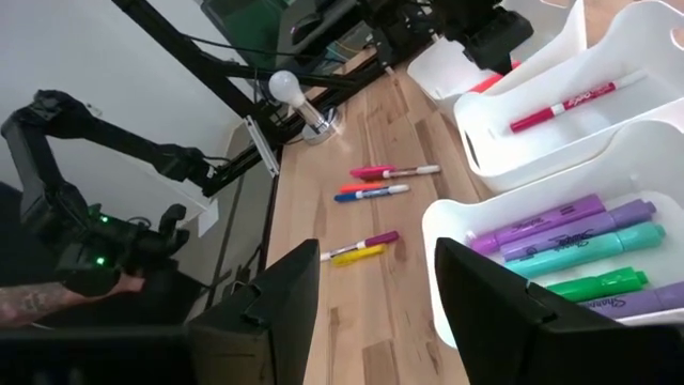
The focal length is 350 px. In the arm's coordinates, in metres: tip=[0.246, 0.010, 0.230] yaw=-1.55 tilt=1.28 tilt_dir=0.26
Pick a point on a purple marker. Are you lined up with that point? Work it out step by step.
Purple marker: pixel (633, 213)
Going straight down, the gripper lands: below the picture
Gap right in the picture ≈ 0.103 m
Gap up in the picture ≈ 0.124 m
Picture right, in the arm's axes = (cos(yaw), sin(yaw)) = (cos(-1.55), sin(-1.55)) = (0.021, -1.000)
Picture up, in the arm's axes = (-sin(yaw), cos(yaw)) = (1.000, 0.021)
Move = gap right × picture right + gap up × picture up = 0.103 × (0.021, -1.000) + 0.124 × (1.000, 0.021) = (0.126, -0.100) m
Goal = tip + move = (0.246, 0.010) + (0.126, -0.100) = (0.372, -0.090) m
Length of the move = √(0.126² + (-0.100)²) = 0.161 m
Lined up (within 0.02 m)? 0.161 ≥ 0.02, so no
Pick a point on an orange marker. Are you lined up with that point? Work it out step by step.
Orange marker: pixel (367, 186)
Going straight down, the gripper lands: below the picture
Gap right in the picture ≈ -0.147 m
Gap up in the picture ≈ 0.326 m
Picture right, in the arm's axes = (cos(yaw), sin(yaw)) = (cos(-1.55), sin(-1.55)) = (0.021, -1.000)
Picture up, in the arm's axes = (-sin(yaw), cos(yaw)) = (1.000, 0.021)
Move = gap right × picture right + gap up × picture up = -0.147 × (0.021, -1.000) + 0.326 × (1.000, 0.021) = (0.323, 0.154) m
Goal = tip + move = (0.246, 0.010) + (0.323, 0.154) = (0.569, 0.164) m
Length of the move = √(0.323² + 0.154²) = 0.358 m
Lined up (within 0.02 m)? 0.358 ≥ 0.02, so no
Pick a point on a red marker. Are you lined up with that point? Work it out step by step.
Red marker: pixel (552, 111)
Going straight down, the gripper lands: below the picture
Gap right in the picture ≈ 0.105 m
Gap up in the picture ≈ 0.280 m
Picture right, in the arm's axes = (cos(yaw), sin(yaw)) = (cos(-1.55), sin(-1.55)) = (0.021, -1.000)
Picture up, in the arm's axes = (-sin(yaw), cos(yaw)) = (1.000, 0.021)
Move = gap right × picture right + gap up × picture up = 0.105 × (0.021, -1.000) + 0.280 × (1.000, 0.021) = (0.282, -0.099) m
Goal = tip + move = (0.246, 0.010) + (0.282, -0.099) = (0.528, -0.089) m
Length of the move = √(0.282² + (-0.099)²) = 0.299 m
Lined up (within 0.02 m)? 0.299 ≥ 0.02, so no
